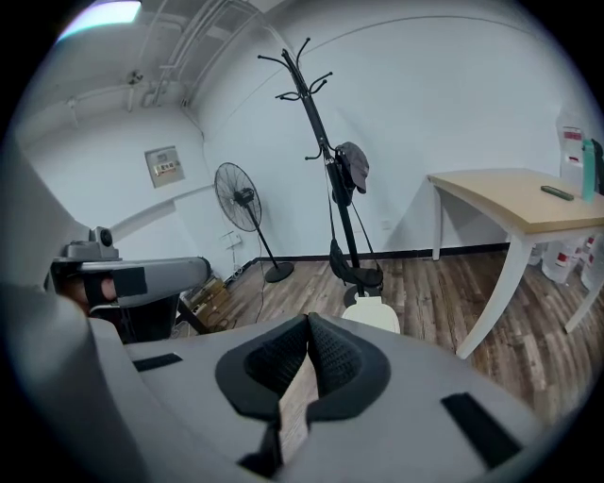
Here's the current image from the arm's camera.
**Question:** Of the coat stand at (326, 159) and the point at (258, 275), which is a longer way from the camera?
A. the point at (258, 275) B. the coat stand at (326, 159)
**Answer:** A

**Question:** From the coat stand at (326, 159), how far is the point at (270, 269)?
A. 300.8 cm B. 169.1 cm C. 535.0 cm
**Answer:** B

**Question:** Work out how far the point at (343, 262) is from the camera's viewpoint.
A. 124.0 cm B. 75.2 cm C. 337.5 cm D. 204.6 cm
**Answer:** B

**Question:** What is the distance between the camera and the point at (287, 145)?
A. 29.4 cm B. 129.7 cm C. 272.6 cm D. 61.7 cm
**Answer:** B

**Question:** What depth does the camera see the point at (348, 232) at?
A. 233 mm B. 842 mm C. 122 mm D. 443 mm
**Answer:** B

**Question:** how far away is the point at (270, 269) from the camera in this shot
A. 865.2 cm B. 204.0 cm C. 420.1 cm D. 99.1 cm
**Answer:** B

